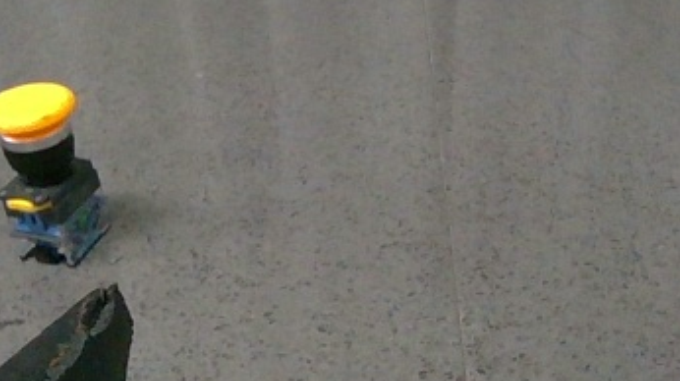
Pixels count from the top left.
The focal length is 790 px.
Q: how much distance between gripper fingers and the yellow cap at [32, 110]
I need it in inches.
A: ~10.6 inches.
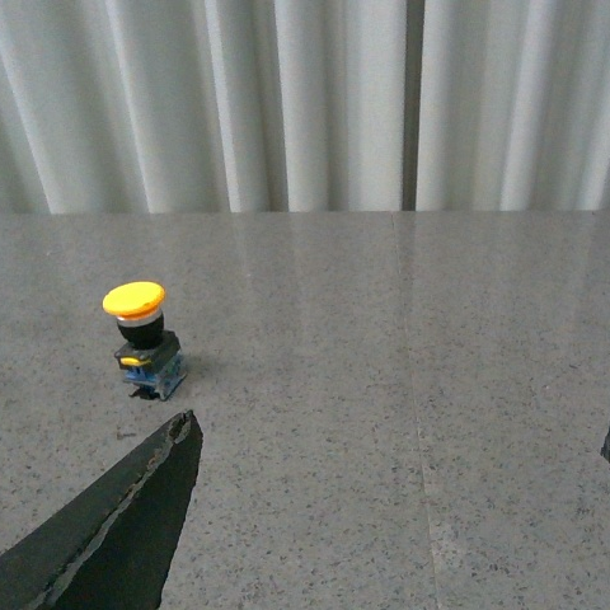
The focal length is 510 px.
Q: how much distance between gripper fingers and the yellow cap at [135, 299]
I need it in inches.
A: ~10.7 inches.
